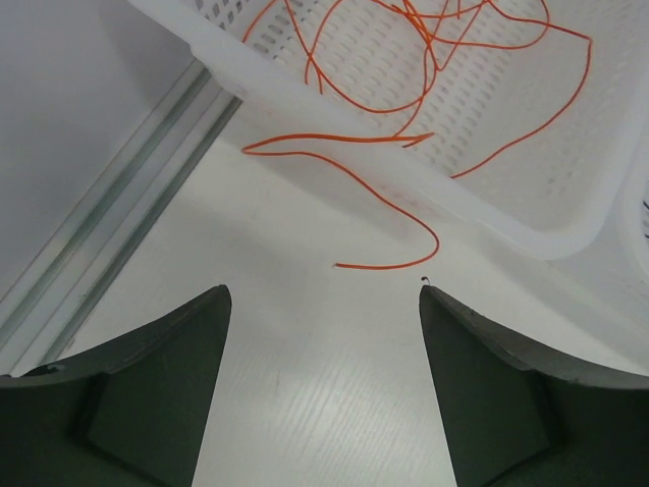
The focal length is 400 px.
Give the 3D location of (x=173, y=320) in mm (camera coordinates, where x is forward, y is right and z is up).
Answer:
(108, -41, -21)

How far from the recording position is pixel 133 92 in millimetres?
254

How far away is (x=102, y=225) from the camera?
0.846ft

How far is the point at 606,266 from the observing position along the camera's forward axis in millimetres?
232

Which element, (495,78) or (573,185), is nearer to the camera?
(573,185)

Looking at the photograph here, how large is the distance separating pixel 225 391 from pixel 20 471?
0.194 m

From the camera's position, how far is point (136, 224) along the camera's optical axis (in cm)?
25.6

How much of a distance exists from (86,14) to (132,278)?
0.140 metres

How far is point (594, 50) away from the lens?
0.265 meters

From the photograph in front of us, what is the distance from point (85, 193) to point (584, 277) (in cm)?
34.4

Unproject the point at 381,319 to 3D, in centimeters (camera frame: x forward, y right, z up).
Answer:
(26.9, 3.9, -5.1)

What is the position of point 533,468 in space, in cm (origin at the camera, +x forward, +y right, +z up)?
(6.9, 3.7, -4.0)

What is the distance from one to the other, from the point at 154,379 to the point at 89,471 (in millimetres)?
23

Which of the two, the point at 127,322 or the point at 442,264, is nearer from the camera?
the point at 127,322

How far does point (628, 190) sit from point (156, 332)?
0.227 m

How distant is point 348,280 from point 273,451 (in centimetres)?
11.6

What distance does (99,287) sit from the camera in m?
0.242

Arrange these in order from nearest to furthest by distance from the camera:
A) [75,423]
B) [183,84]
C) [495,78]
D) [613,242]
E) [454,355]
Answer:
1. [75,423]
2. [454,355]
3. [613,242]
4. [183,84]
5. [495,78]

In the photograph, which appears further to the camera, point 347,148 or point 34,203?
point 34,203

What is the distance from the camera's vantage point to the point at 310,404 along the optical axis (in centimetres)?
24.9

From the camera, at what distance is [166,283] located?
0.245 metres

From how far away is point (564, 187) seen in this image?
0.210 meters

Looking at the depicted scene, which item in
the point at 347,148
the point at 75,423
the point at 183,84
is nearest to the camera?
the point at 75,423
